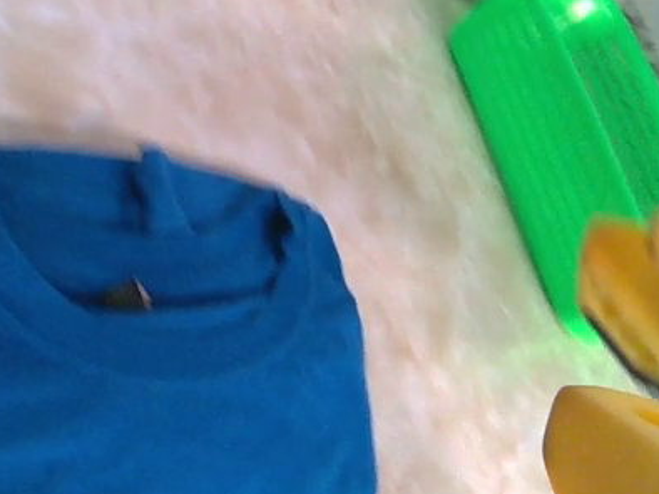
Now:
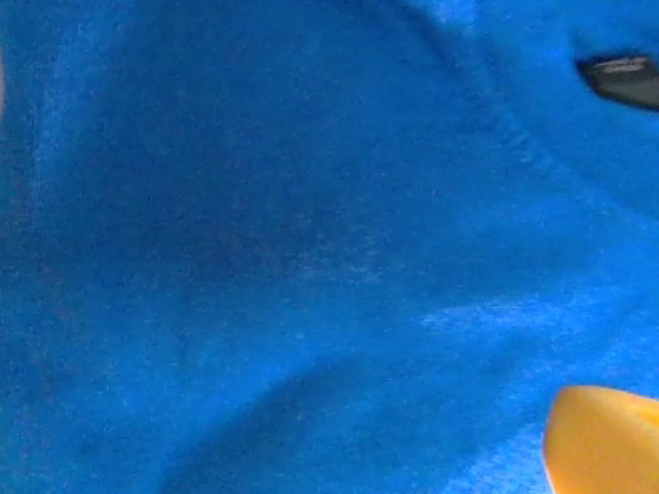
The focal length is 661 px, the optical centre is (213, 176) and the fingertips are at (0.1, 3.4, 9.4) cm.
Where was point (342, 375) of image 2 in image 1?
out of view
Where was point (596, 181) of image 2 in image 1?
[96, 360]
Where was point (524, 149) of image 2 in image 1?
[39, 350]
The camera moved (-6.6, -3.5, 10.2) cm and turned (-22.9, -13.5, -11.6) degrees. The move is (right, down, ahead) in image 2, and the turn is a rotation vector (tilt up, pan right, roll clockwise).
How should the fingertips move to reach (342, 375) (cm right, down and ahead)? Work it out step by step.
In image 1: out of view, so can't triangulate
Depth ≈ 12.2 cm
Right of the camera = (x − centre x) × depth ÷ focal length = (342 − 213) × 12.2 ÷ 661 = 2.4 cm
Down from the camera = (y − centre y) × depth ÷ focal length = (375 − 176) × 12.2 ÷ 661 = 3.7 cm
Offset = (right, down, depth) − fingertips = (2.4, 3.7, 12.2) − (0.1, 3.4, 9.4) = (2.3, 0.3, 2.8) cm
Between the fingers? no
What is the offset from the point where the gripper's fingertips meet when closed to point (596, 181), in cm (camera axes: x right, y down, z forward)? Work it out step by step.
In image 1: (96, 360)
Lens distortion: small
With the camera's turn undone = (96, 360) rotated by (22.9, 13.5, 11.6) degrees = (248, 80)
Disparity in x = 248 − 596 = -348 px
Pixels from centre = 248 − 213 = 35 px
Depth = (focal length × move right − pixels from centre × move ahead) ÷ disparity = (661 × (-6.6) − 35 × 10.2) ÷ (-348) = (-4362.6 − 357) ÷ (-348) = -4719.6 ÷ (-348) = 13.6 cm
Right of the camera = (x − centre x) × depth ÷ focal length = (596 − 213) × 13.6 ÷ 661 = 7.9 cm
Down from the camera = (y − centre y) × depth ÷ focal length = (181 − 176) × 13.6 ÷ 661 = 0.1 cm
Offset = (right, down, depth) − fingertips = (7.9, 0.1, 13.6) − (0.1, 3.4, 9.4) = (7.8, -3.3, 4.2) cm
Between the fingers? no
